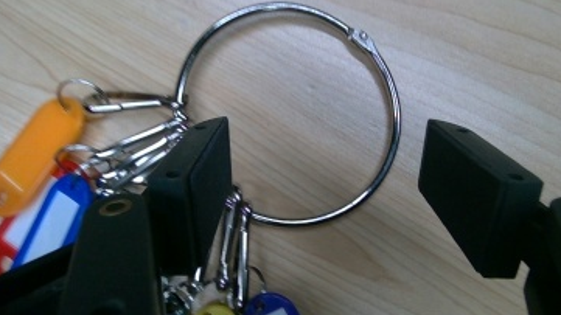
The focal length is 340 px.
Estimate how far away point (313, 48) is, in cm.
13.8
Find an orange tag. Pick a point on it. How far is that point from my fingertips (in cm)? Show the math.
Where the fingertips would meet: pixel (324, 149), depth ≈ 11.2 cm
Orange tag: pixel (27, 146), depth ≈ 11.8 cm
Ahead = object depth - fingertip depth = 11.8 - 11.2 = 0.6 cm
Right of the fingertips ≈ -10.4 cm
Down from the fingertips ≈ -0.1 cm
Distance = √(ahead² + right² + down²) = √(0.6² + (-10.4)² + (-0.1)²) = 10.4 cm
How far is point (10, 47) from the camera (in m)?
0.130
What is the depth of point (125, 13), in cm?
13.5
